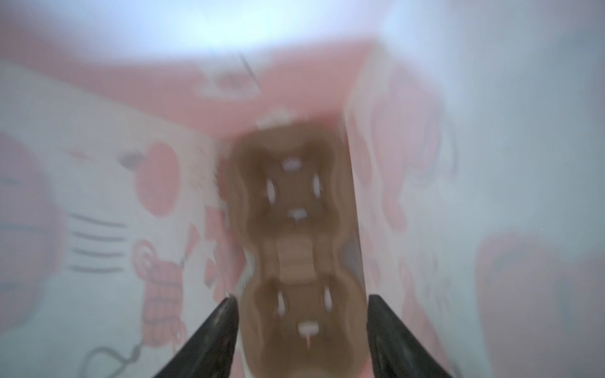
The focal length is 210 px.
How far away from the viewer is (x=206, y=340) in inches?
2.70

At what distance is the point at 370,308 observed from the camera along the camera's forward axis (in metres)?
0.091

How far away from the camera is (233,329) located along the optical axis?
92mm

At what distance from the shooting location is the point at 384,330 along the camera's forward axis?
0.252ft

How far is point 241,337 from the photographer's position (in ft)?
0.585

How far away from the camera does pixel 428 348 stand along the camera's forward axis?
13.1cm

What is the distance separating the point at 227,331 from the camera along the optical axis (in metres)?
0.083

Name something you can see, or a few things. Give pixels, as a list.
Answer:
- brown moulded-pulp cup tray (288, 229)

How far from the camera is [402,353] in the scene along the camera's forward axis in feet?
0.212
